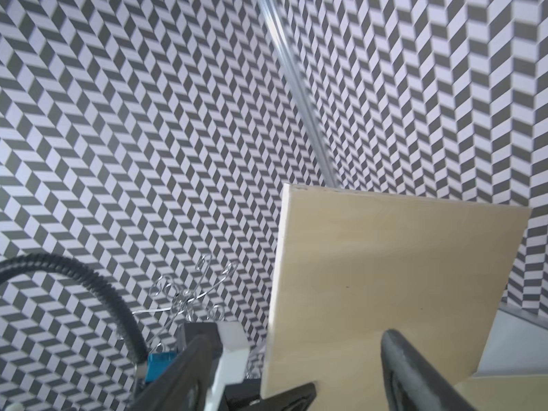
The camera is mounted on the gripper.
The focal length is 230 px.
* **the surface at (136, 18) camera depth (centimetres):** 47.7
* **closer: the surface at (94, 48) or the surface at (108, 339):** surface at (94, 48)
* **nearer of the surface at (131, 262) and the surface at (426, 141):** surface at (426, 141)
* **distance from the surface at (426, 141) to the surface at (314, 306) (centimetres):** 41.6
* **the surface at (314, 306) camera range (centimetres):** 19.4
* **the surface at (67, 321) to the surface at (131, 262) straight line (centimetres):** 16.8
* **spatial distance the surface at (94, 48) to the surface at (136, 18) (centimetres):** 10.3
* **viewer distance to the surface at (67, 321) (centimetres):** 50.5
